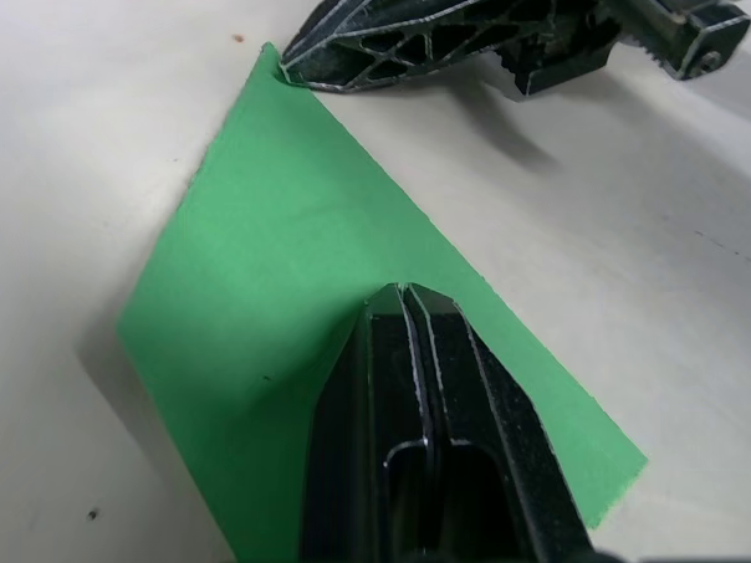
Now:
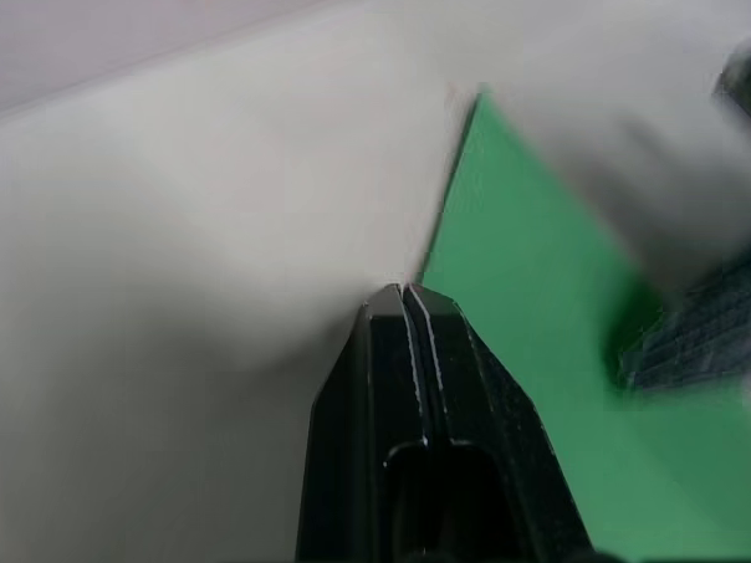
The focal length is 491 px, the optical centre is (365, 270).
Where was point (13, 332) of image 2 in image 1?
out of view
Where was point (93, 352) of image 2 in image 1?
out of view
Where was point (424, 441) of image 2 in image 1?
on the gripper
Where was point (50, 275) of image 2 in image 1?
out of view
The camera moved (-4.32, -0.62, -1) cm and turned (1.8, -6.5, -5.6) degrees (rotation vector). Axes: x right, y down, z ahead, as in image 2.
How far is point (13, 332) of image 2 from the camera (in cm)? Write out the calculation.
Same point in image 1: out of view, so can't triangulate
Estimated depth ≈ 8.4 cm
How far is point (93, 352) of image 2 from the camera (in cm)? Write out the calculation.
Same point in image 1: out of view, so can't triangulate
Estimated depth ≈ 8.5 cm
